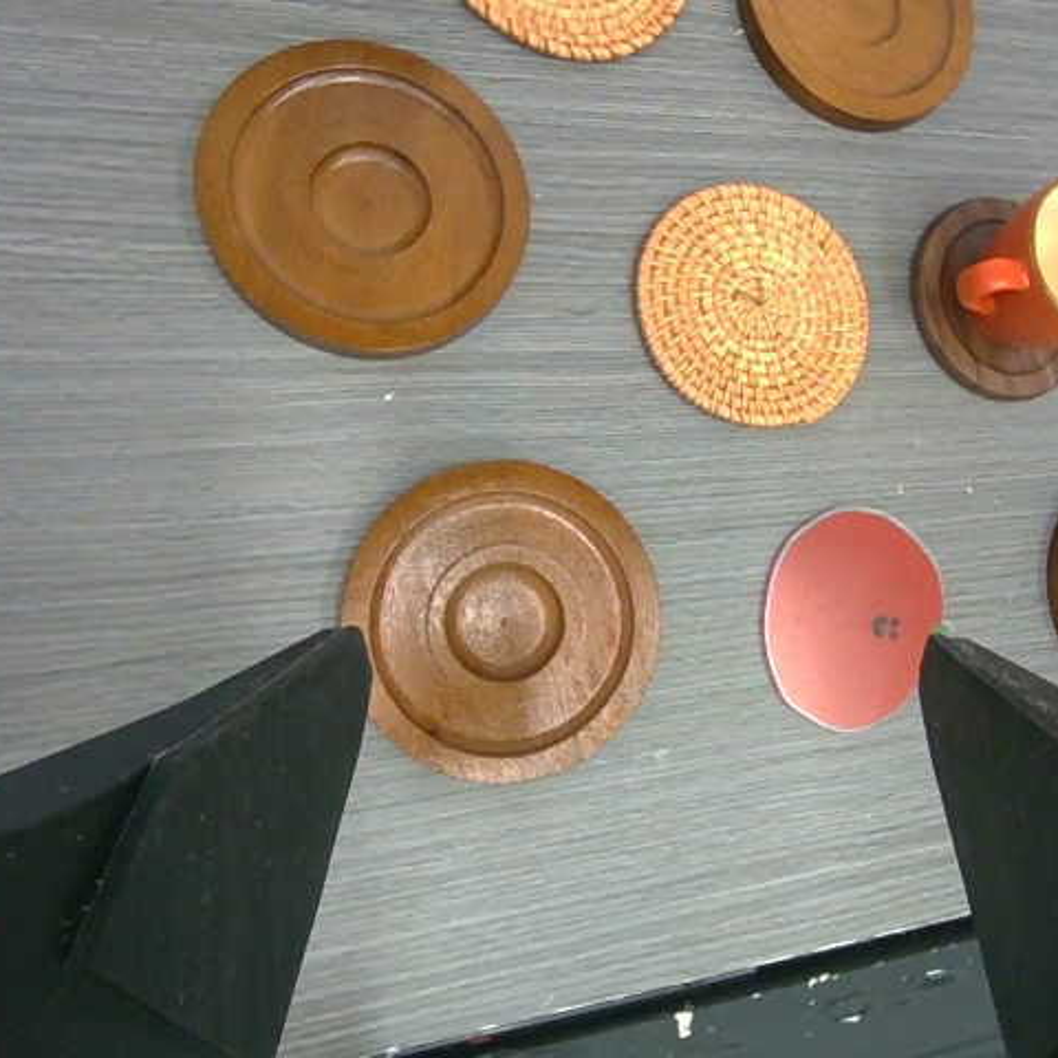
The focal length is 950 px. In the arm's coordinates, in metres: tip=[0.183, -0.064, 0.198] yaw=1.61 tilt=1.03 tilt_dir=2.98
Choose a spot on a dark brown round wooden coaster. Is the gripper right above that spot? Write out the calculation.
Dark brown round wooden coaster: at (364, 188)
Going straight down, the gripper lands at: (471, 650)
Gap right in the picture: about -0.041 m
Gap up in the picture: about 0.157 m
Picture right, in the arm's axes = (cos(yaw), sin(yaw)) = (cos(1.61), sin(1.61)) = (-0.039, 0.999)
Picture up, in the arm's axes = (-sin(yaw), cos(yaw)) = (-0.999, -0.039)
Move = gap right * picture right + gap up * picture up = -0.041 * (-0.039, 0.999) + 0.157 * (-0.999, -0.039) = (-0.155, -0.047) m
Target = tip + move = (0.183, -0.064) + (-0.155, -0.047) = (0.028, -0.111) m
Distance to move = sqrt((-0.155)^2 + (-0.047)^2) = 0.162 m
Lined up (within 0.02 m)? 0.162 >= 0.02, so no
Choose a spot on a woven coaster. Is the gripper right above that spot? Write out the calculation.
Woven coaster: at (752, 292)
Going straight down, the gripper lands at: (471, 650)
Gap right in the picture: about 0.104 m
Gap up in the picture: about 0.138 m
Picture right, in the arm's axes = (cos(yaw), sin(yaw)) = (cos(1.61), sin(1.61)) = (-0.039, 0.999)
Picture up, in the arm's axes = (-sin(yaw), cos(yaw)) = (-0.999, -0.039)
Move = gap right * picture right + gap up * picture up = 0.104 * (-0.039, 0.999) + 0.138 * (-0.999, -0.039) = (-0.142, 0.099) m
Target = tip + move = (0.183, -0.064) + (-0.142, 0.099) = (0.041, 0.035) m
Distance to move = sqrt((-0.142)^2 + 0.099^2) = 0.173 m
Lined up (within 0.02 m)? 0.173 >= 0.02, so no
